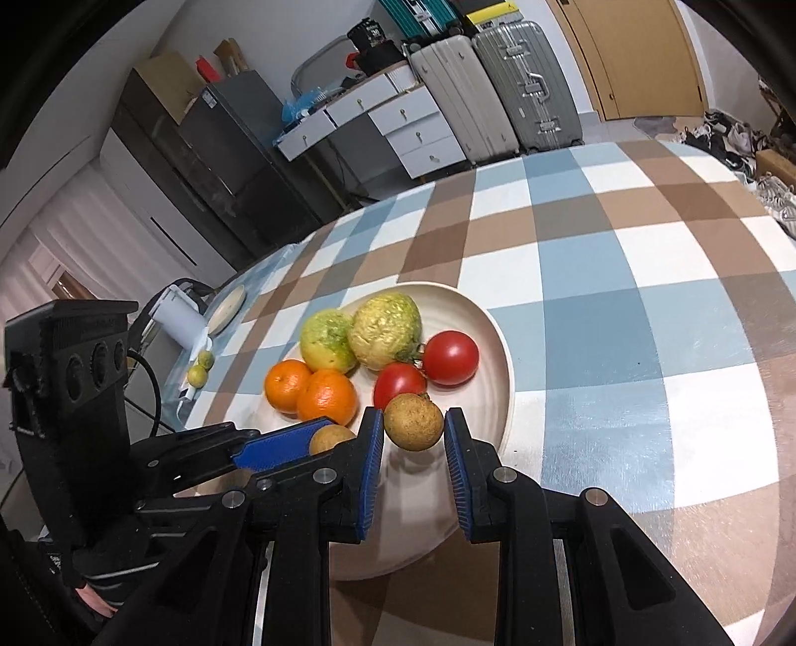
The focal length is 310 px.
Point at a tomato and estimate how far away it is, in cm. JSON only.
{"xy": [398, 384], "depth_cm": 16.8}
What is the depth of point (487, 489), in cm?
6.8
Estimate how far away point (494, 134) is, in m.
1.292
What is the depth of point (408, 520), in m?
0.138
